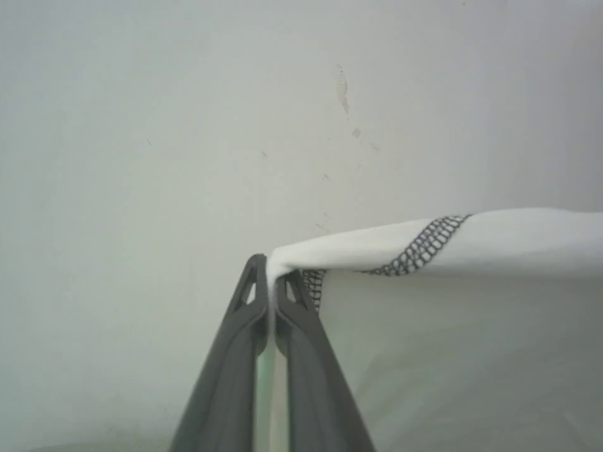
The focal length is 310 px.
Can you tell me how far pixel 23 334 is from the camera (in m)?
0.485

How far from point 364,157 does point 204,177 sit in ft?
0.947

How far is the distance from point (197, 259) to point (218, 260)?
3.7 centimetres

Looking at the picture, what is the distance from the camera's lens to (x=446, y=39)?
58.1cm

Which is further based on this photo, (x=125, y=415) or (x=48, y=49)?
(x=125, y=415)

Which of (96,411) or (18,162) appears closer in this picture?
(18,162)

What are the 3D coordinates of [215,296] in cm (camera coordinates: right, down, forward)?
(-15.8, 12.9, 54.8)

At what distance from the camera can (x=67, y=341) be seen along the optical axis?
1.650 feet

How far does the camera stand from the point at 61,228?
47.9 centimetres

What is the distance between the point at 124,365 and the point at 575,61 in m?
1.075

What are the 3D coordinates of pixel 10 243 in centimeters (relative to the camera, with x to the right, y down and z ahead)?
(-47.9, 2.7, 46.3)

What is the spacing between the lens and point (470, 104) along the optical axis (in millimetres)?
610

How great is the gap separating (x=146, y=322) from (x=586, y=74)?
99.5 cm

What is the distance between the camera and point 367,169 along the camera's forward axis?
578 mm

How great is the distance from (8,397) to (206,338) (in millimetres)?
376

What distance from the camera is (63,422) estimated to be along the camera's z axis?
0.518 m

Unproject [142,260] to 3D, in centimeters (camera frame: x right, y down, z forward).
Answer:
(-27.6, 6.0, 51.3)

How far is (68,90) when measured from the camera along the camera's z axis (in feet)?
1.510

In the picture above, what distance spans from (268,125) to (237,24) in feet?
0.556

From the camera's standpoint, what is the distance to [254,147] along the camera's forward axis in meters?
0.533
